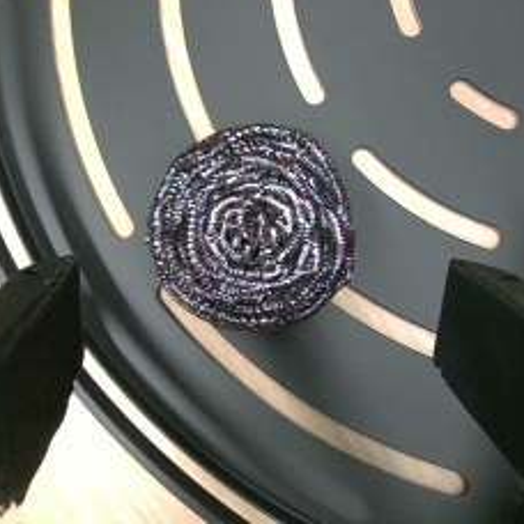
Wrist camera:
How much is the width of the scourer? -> Probably around 5.5 centimetres.
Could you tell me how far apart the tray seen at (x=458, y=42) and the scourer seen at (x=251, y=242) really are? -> roughly 10.9 centimetres
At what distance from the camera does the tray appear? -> About 17.1 centimetres from the camera.
